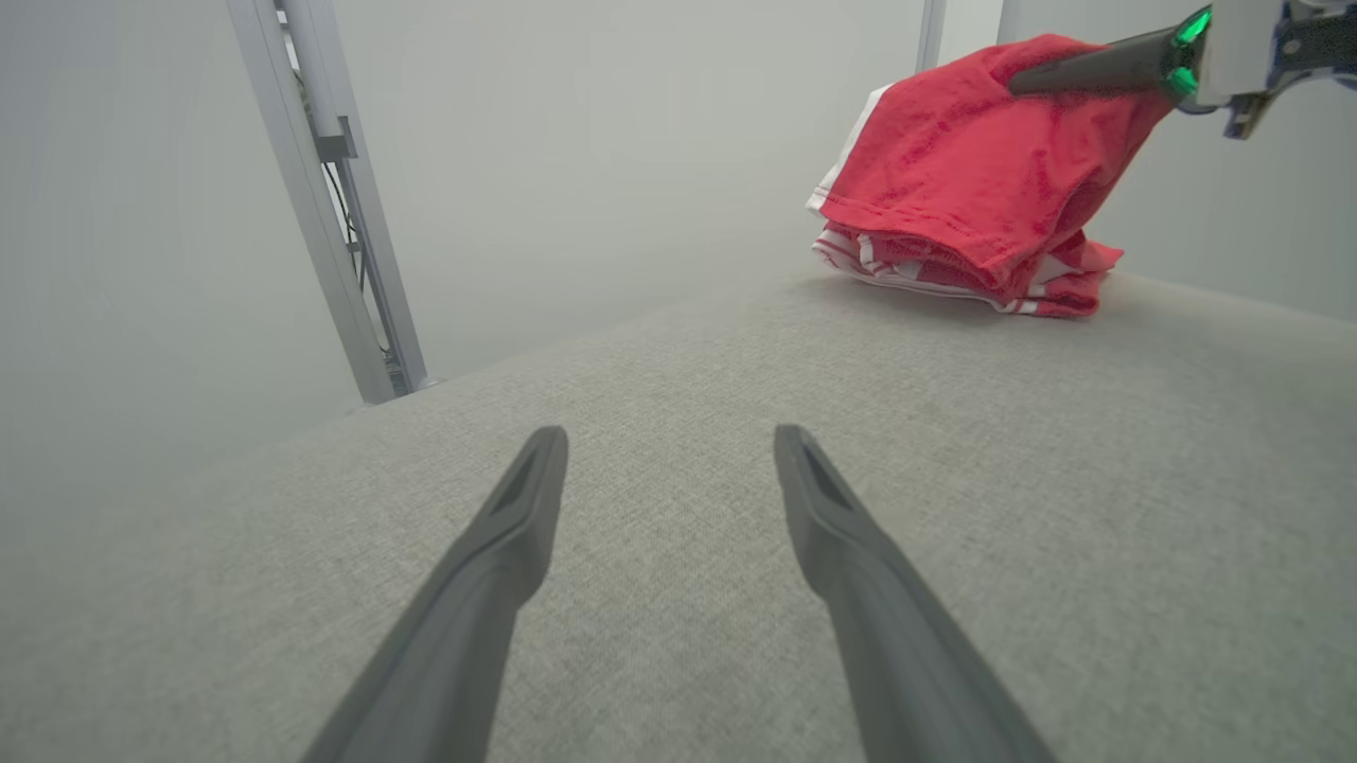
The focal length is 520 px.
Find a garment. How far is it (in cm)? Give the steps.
Position in the image: (976, 192)
Endpoints: (850, 133), (1111, 191)
Size in the image = √((1111 - 850)² + (191 - 133)²) = 267 px
Real size ≈ 15.0 cm
Distance = focal length × real size / size in the image = 520 × 15.0 / 267 = 29.2 cm
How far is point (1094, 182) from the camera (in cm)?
26.8
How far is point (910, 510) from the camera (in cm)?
15.7
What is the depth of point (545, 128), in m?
0.552
